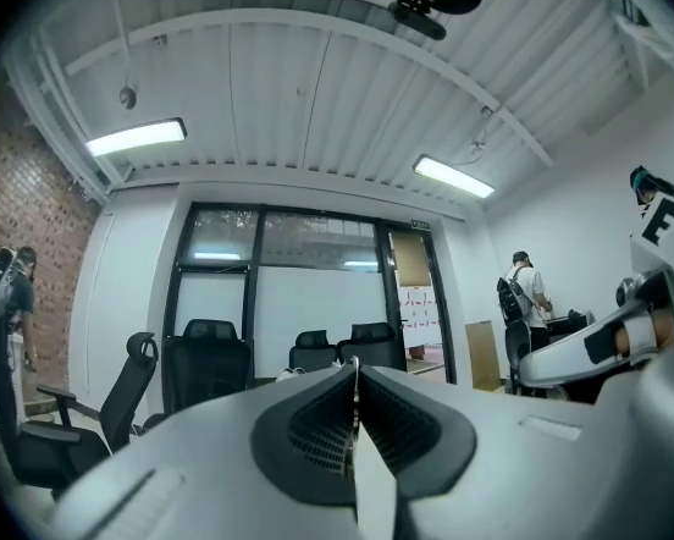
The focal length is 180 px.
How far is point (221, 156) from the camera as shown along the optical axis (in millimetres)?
1673

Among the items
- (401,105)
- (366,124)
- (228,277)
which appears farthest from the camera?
(228,277)

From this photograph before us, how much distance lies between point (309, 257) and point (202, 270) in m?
1.160

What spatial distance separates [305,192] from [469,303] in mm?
2446

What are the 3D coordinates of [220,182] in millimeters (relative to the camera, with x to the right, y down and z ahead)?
(-1277, -947, 1752)

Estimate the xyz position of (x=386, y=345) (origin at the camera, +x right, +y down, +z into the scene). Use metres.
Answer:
(0.345, 0.534, 1.214)

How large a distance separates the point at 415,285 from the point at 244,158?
99.92 inches

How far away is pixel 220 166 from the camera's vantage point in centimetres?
175.4

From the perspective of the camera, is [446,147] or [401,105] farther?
[446,147]

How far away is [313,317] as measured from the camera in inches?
73.21

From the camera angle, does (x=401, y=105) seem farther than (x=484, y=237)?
No

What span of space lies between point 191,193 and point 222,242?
0.740 m

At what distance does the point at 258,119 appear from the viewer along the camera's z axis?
4.423 ft

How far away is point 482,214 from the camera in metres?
2.316

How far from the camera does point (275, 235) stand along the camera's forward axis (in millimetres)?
2075

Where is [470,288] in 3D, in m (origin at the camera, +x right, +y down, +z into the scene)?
(1.778, 0.248, 2.088)

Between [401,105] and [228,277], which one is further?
[228,277]

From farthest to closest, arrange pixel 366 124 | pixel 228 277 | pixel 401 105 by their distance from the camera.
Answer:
pixel 228 277 → pixel 366 124 → pixel 401 105

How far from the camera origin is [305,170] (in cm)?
199.9

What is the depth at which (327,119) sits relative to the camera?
4.627 feet

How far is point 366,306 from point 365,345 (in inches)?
34.33

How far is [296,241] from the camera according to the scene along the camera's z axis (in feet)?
6.928

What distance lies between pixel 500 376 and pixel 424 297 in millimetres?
1596
